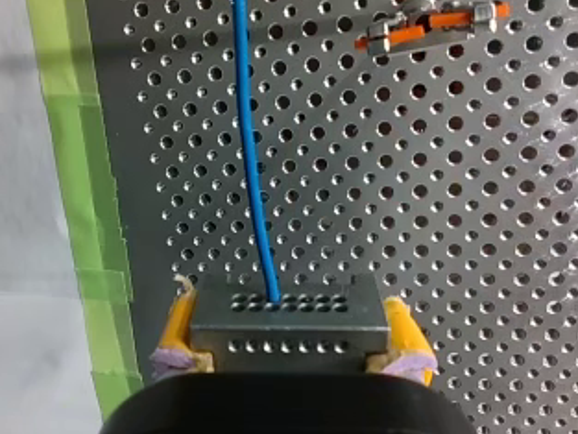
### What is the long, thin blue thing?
A cable.

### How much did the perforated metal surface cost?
I can't tell from the photo.

### What's the distance to the green tape @ (87, 180) from the camera position?
Approximately 0.386 meters.

### If you stretched a string from the perforated table @ (488, 224) straight to the green tape @ (87, 180), how long would it be?
Approximately 0.267 meters.

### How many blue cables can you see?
I can see one blue cable.

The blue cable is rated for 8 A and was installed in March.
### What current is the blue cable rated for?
The blue cable is rated for 8 A.

### Depth to the perforated table @ (488, 224), please.
Approximately 0.345 meters.

### Where along the depth axis is the spot at pixel (96, 298), counting from the camera?
Approximately 0.420 meters.

